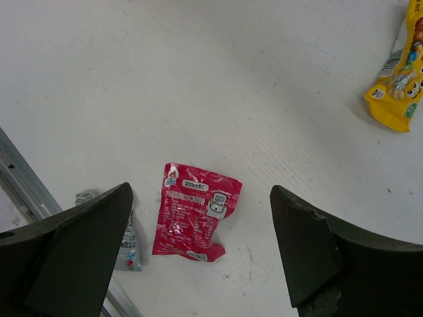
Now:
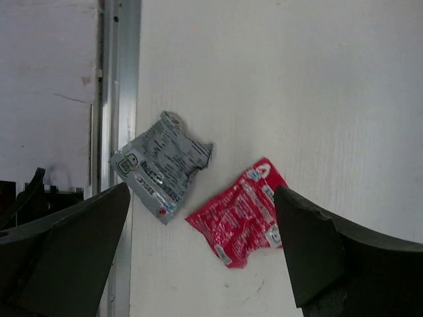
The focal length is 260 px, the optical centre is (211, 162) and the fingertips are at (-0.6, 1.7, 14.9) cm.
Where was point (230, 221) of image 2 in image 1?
[181, 226]
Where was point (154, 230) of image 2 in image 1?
[140, 282]
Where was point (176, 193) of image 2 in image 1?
[128, 241]
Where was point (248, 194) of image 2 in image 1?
[176, 198]
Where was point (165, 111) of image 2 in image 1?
[77, 194]
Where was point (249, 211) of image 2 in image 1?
[185, 208]
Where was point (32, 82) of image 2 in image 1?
out of view
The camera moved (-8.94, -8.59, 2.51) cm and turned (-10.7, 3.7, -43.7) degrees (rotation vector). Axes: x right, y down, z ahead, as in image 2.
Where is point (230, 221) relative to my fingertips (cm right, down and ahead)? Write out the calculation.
Same point in image 1: (181, 226)
Lens distortion: small
With the camera's turn undone = (181, 226) rotated by (10.7, -3.7, 43.7) degrees = (148, 137)
Parallax in y = 137 - 221 = -84 px
Pixels from centre = 137 - 162 = -25 px
Depth = (focal length · move down - pixels from centre · move ahead) / parallax = (260 · (-8.59) - (-25) · 2.51) / (-84) = (-2233.4 - (-62.75)) / (-84) = -2170.65 / (-84) = 25.8 cm
Right of the camera = (x - centre x) · depth / focal length = (230 - 211) · 25.8 / 260 = 1.9 cm
Down from the camera = (y - centre y) · depth / focal length = (221 - 162) · 25.8 / 260 = 5.9 cm
Offset = (right, down, depth) - fingertips = (1.9, 5.9, 25.8) - (-0.6, 1.7, 14.9) = (2.5, 4.2, 10.9) cm
Would closing now pinch that exact spot? no
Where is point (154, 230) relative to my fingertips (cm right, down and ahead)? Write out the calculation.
Same point in image 1: (140, 282)
Lens distortion: small
With the camera's turn undone = (140, 282) rotated by (10.7, -3.7, 43.7) degrees = (81, 149)
Parallax in y = 149 - 230 = -81 px
Pixels from centre = 149 - 162 = -13 px
Depth = (focal length · move down - pixels from centre · move ahead) / parallax = (260 · (-8.59) - (-13) · 2.51) / (-81) = (-2233.4 - (-32.63)) / (-81) = -2200.77 / (-81) = 27.2 cm
Right of the camera = (x - centre x) · depth / focal length = (154 - 211) · 27.2 / 260 = -6.0 cm
Down from the camera = (y - centre y) · depth / focal length = (230 - 162) · 27.2 / 260 = 7.1 cm
Offset = (right, down, depth) - fingertips = (-6.0, 7.1, 27.2) - (-0.6, 1.7, 14.9) = (-5.4, 5.4, 12.3) cm
Would closing now pinch that exact spot? no
